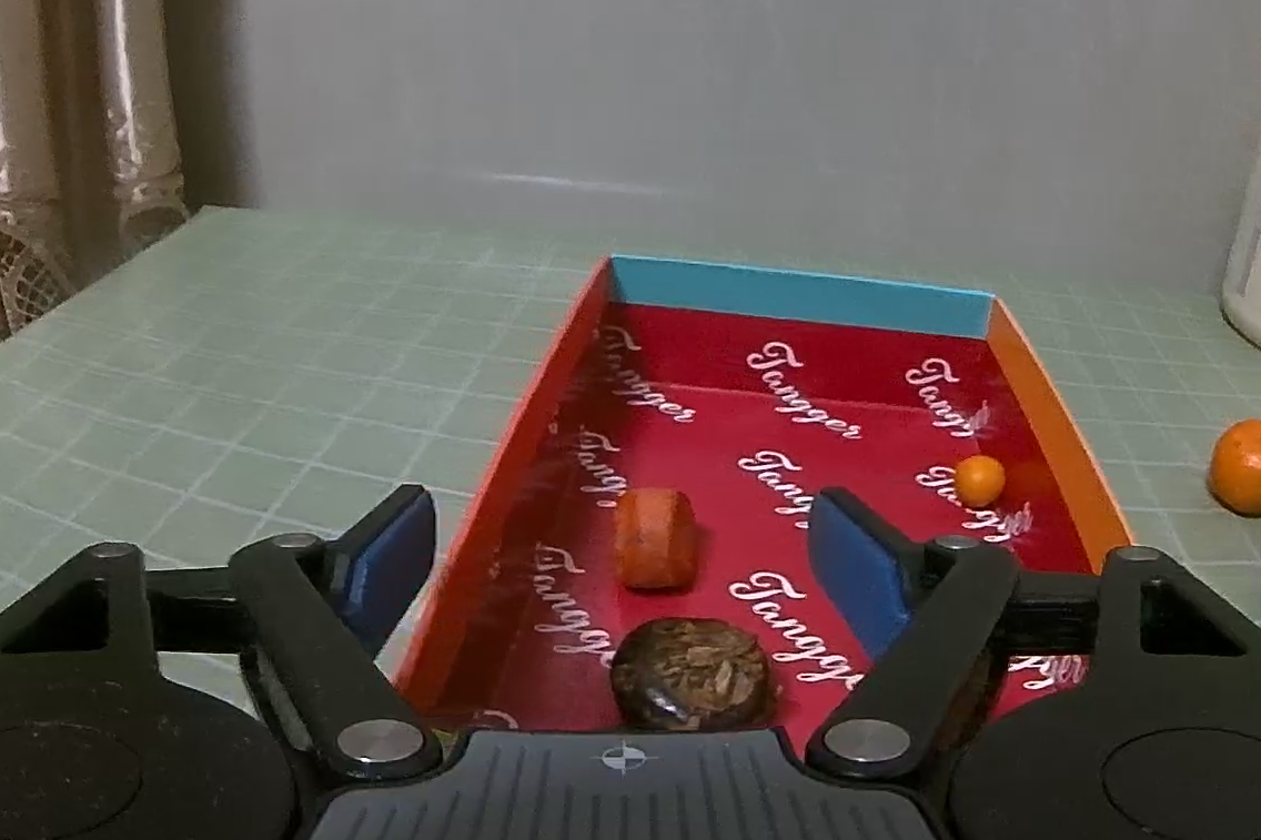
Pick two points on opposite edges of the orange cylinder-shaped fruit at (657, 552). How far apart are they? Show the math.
Physical size ~ 3.1 cm
Opposite edges: (657, 487), (657, 593)
Apparent size = 593 - 487 = 106 px
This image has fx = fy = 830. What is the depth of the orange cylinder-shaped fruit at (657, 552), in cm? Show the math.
Distance = focal length * physical size / apparent size = 830 * 3.1 / 106 = 24.3 cm
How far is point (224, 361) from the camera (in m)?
0.357
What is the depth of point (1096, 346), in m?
0.402
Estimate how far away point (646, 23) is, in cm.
51.4
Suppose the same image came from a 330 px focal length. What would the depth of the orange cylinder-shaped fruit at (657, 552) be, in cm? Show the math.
Distance = focal length * physical size / apparent size = 330 * 3.1 / 106 = 9.7 cm
